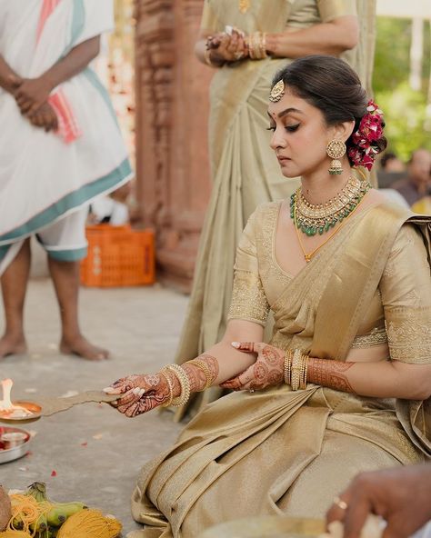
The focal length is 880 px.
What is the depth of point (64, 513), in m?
2.367
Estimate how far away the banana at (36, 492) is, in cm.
246.5
